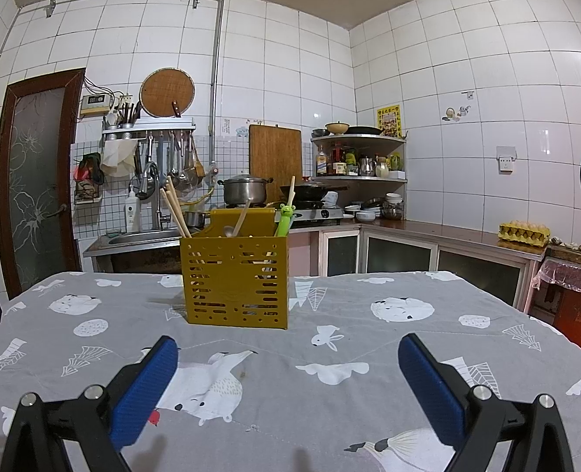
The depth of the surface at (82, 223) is 130.1 cm.
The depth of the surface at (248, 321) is 36.8 cm.
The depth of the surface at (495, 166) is 132.4 cm.
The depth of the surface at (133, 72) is 131.6 cm.
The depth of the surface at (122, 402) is 5.7 cm.
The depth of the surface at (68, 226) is 125.2 cm.
